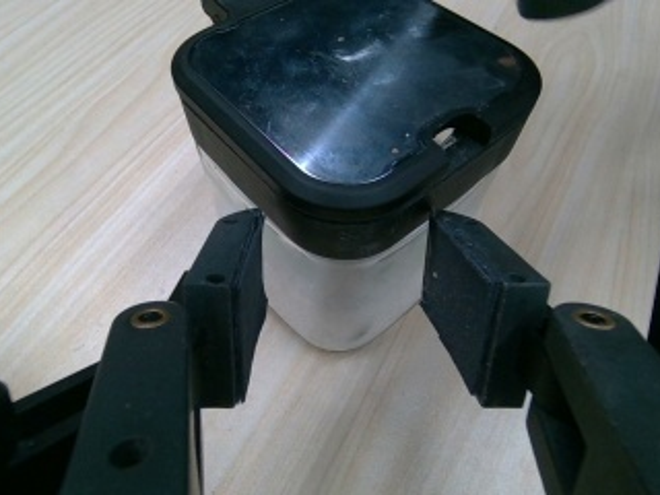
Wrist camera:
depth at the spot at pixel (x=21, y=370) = 155 millimeters.
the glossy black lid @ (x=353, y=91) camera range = 110 millimeters.
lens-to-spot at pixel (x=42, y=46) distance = 261 millimeters.
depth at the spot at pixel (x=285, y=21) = 125 millimeters.
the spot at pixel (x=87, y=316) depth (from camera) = 166 millimeters.
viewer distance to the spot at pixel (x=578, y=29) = 274 millimeters.
